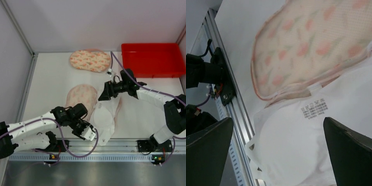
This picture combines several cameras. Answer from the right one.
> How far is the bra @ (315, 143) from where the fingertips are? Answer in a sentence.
Distance from the claw tips to the bra @ (315, 143) is estimated at 9.8 cm.
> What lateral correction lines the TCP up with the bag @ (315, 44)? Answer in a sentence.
The side-to-side move that centers the gripper on the bag @ (315, 44) is 6.1 cm right.
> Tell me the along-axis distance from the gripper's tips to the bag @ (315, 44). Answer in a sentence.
Depth-wise, along the approach, the bag @ (315, 44) lies in front of the fingers by 16.7 cm.
